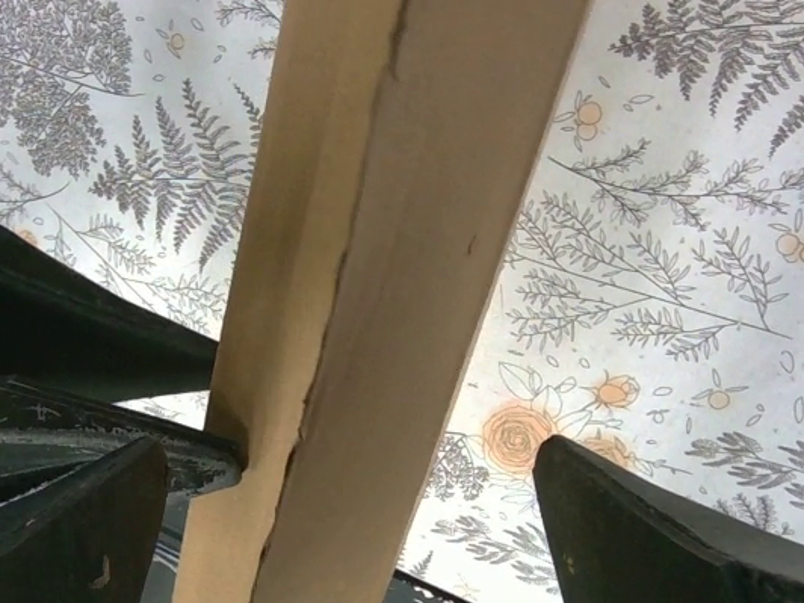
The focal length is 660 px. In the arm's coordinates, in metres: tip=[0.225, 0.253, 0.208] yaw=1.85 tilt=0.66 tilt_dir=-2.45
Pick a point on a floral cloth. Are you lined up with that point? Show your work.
Floral cloth: pixel (765, 227)
Going straight down, the gripper lands at: (382, 410)
Offset right in the image ≈ 0.130 m
Offset up in the image ≈ 0.039 m
Image right, in the arm's axes = (cos(yaw), sin(yaw)) = (cos(1.85), sin(1.85)) = (-0.276, 0.961)
Image up, in the arm's axes = (-sin(yaw), cos(yaw)) = (-0.961, -0.276)
Move = offset right × image right + offset up × image up = 0.130 × (-0.276, 0.961) + 0.039 × (-0.961, -0.276) = (-0.073, 0.114) m
Goal = tip + move = (0.225, 0.253) + (-0.073, 0.114) = (0.152, 0.367) m
Length of the move = √((-0.073)² + 0.114²) = 0.135 m
Lined up (within 0.02 m)? 0.135 ≥ 0.02, so no
